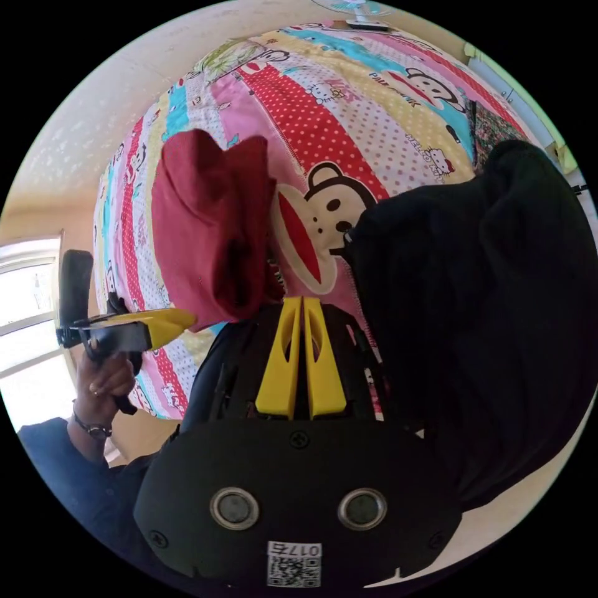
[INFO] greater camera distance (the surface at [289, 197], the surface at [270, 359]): The surface at [289, 197]
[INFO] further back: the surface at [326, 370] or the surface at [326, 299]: The surface at [326, 299]
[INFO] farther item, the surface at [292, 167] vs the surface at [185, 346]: The surface at [185, 346]
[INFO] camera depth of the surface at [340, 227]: 23.8 centimetres
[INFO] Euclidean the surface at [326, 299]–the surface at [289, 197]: 17.5 centimetres
